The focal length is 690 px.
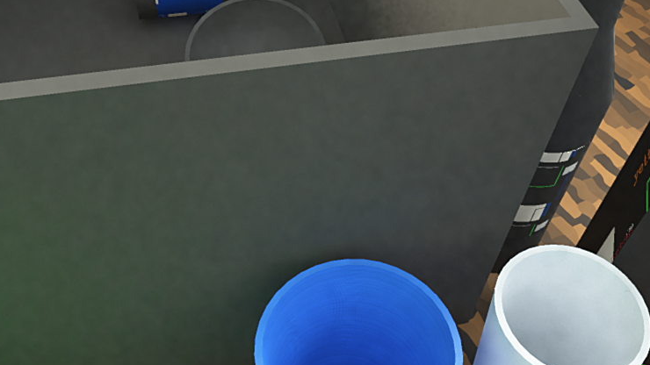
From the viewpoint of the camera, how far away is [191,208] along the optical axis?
0.867ft

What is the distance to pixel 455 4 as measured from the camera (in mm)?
340

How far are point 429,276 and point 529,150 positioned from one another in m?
0.096

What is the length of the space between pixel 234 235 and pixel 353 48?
0.099 metres

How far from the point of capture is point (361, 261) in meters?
0.306

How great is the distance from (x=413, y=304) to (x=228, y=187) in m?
0.104

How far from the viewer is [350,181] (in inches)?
10.84

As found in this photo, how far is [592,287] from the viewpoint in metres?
0.315

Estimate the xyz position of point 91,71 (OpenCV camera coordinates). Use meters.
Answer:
(-0.176, -0.084, 0.527)

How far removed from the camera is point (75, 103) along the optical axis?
211 mm

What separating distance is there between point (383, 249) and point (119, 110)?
5.86 inches

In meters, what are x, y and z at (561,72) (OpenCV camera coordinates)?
(0.088, -0.041, 0.255)

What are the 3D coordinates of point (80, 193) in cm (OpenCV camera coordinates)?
(-8.5, 0.4, 24.3)

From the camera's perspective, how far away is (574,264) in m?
0.313

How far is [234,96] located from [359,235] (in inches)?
4.24

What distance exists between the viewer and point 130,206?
0.255 metres

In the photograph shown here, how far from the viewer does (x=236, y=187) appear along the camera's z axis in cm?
26.1
